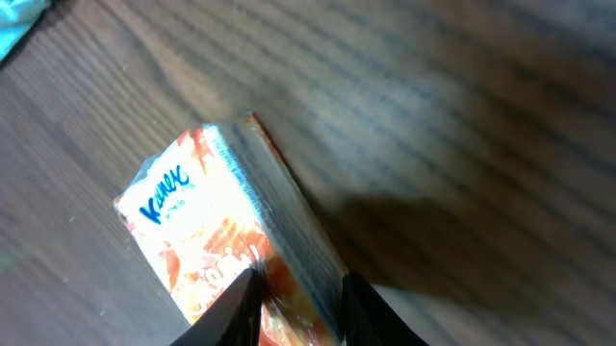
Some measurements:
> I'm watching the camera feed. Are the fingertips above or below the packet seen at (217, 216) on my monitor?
below
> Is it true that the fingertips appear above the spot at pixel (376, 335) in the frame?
yes
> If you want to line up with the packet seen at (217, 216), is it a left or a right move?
left
